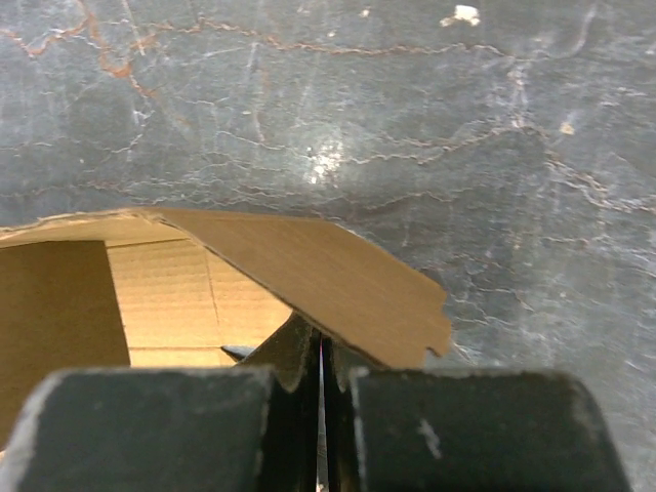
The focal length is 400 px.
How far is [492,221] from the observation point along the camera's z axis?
0.426ft

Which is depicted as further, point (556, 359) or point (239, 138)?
point (239, 138)

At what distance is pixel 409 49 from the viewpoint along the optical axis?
0.128 metres

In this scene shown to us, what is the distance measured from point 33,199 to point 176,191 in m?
0.086

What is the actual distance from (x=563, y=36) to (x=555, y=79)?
0.012 meters

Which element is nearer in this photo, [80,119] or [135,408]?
[135,408]

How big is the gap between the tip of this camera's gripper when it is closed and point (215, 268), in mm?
45

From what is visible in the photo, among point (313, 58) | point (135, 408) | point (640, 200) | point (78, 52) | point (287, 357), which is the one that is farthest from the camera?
point (78, 52)

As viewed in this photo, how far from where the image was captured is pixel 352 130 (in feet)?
0.456

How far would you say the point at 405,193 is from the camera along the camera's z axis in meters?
0.137

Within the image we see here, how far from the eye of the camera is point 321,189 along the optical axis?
0.480ft

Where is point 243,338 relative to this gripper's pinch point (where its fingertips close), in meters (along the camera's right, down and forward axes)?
(-0.032, 0.020, 0.018)

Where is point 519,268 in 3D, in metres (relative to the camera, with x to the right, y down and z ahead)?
(0.063, 0.007, 0.130)

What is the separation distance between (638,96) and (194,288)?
0.165m

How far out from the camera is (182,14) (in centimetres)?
15.1

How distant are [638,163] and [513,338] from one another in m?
0.065

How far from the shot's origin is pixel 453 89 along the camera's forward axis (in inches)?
4.97

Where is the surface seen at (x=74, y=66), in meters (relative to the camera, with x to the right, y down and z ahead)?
(-0.109, -0.078, 0.171)

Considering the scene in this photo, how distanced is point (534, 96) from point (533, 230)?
0.041m

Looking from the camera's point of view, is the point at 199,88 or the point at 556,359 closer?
the point at 556,359

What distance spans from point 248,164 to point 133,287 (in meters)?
0.079

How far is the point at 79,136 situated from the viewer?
0.583 ft

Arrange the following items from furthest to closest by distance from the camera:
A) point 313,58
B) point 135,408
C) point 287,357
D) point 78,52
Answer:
point 78,52, point 313,58, point 287,357, point 135,408

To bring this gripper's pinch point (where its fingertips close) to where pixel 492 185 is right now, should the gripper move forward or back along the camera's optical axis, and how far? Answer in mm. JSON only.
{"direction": "back", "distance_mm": 21}

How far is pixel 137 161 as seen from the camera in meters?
0.170

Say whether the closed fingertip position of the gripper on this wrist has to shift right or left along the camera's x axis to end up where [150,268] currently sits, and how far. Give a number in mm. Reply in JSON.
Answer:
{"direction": "left", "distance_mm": 74}

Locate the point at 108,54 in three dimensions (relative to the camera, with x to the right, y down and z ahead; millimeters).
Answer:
(-91, -80, 165)
